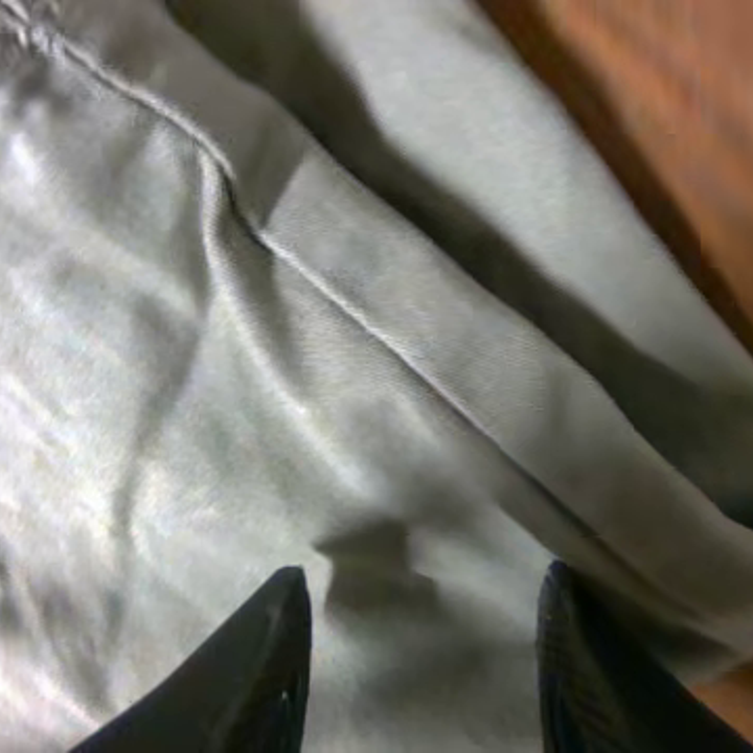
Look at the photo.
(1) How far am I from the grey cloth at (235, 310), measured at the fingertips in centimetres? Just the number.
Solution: 5.4
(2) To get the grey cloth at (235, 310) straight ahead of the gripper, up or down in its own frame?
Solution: up
